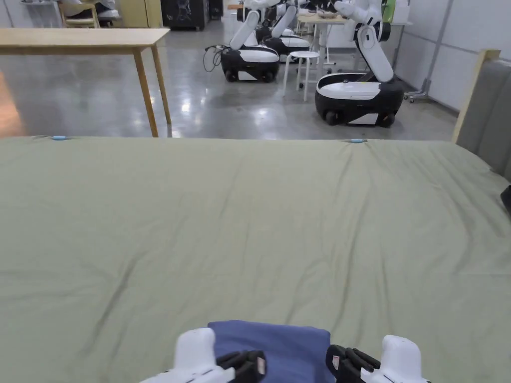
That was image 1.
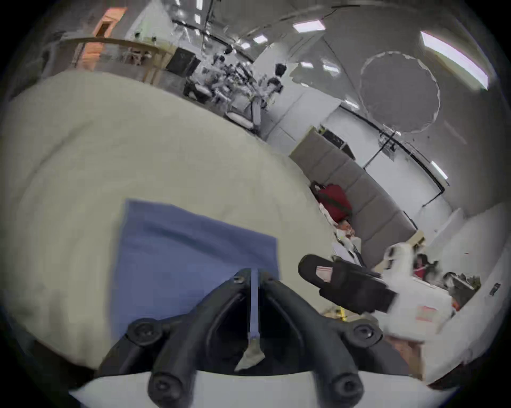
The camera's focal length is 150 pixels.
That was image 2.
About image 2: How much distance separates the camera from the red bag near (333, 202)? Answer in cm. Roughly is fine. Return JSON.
{"estimate_cm": 77}
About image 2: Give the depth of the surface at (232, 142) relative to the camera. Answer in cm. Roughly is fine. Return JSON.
{"estimate_cm": 63}
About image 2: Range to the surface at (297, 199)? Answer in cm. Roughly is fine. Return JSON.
{"estimate_cm": 63}
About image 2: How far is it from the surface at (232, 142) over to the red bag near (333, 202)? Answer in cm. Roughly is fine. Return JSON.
{"estimate_cm": 62}
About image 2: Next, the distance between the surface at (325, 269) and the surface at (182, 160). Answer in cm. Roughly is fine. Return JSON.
{"estimate_cm": 35}
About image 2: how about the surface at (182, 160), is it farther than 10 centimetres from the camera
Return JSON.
{"estimate": true}
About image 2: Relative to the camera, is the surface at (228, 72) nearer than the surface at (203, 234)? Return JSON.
{"estimate": false}
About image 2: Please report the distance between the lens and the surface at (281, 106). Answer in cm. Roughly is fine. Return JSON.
{"estimate_cm": 320}
